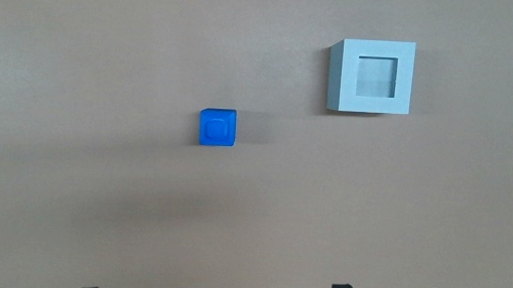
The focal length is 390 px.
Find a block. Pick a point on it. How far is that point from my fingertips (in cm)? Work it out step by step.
Where the fingertips would meet: pixel (220, 283), depth: about 15.5 cm
Block: pixel (371, 70), depth: about 49.3 cm
Ahead = object depth - fingertip depth = 49.3 - 15.5 = 33.8 cm
Right of the fingertips: about 17.1 cm
Down from the fingertips: about -15.4 cm
Distance = sqrt(ahead^2 + right^2 + down^2) = sqrt(33.8^2 + 17.1^2 + (-15.4)^2) = 40.9 cm
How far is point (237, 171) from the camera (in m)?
0.589
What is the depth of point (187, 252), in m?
0.608
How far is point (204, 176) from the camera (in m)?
0.590
